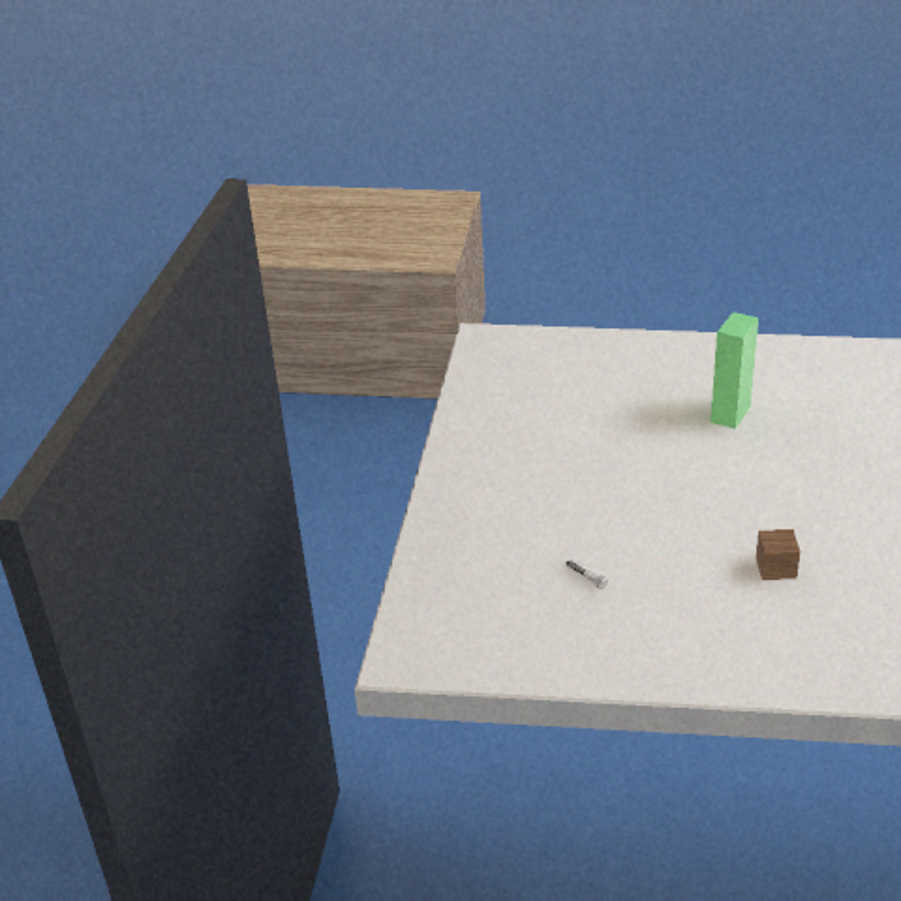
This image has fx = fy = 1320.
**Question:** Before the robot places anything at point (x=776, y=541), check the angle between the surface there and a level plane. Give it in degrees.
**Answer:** ~0 degrees

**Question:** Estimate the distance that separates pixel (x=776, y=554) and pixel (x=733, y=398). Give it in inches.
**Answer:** ~8.3 inches

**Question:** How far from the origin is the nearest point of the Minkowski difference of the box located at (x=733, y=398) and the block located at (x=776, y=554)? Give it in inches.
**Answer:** ~7.1 inches

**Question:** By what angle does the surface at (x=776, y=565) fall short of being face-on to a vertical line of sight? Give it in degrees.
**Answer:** ~90 degrees

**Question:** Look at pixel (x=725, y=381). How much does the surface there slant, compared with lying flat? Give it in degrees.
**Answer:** ~90 degrees

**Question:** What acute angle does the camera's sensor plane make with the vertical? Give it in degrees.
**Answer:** ~35 degrees

